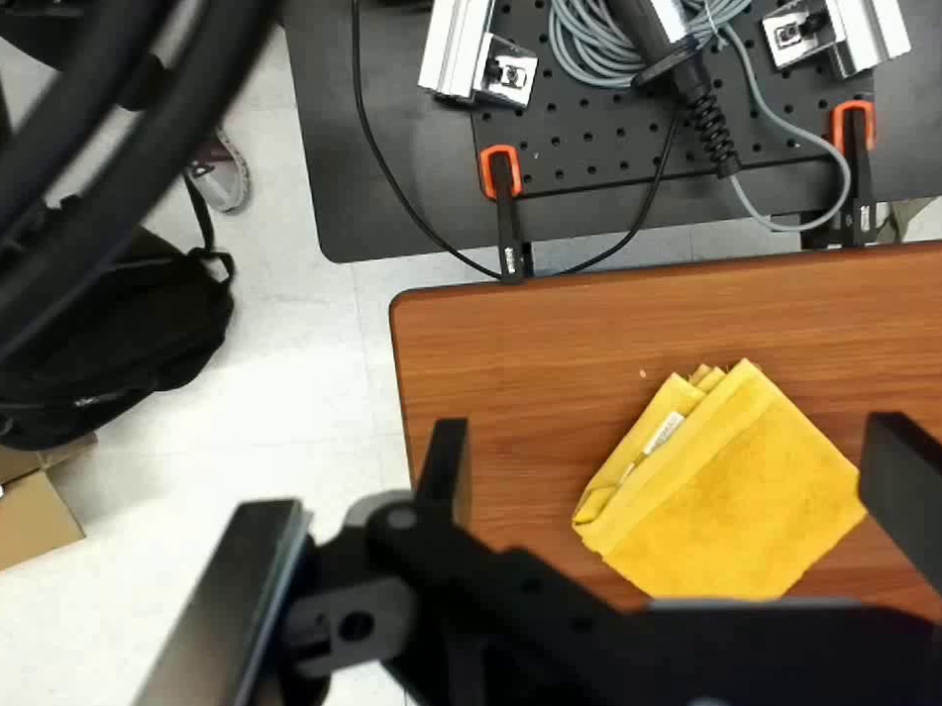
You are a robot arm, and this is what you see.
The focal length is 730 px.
is the folded towel at (733, 494) thinner than 30 cm across
Write 1 for yes and 0 for no.
1
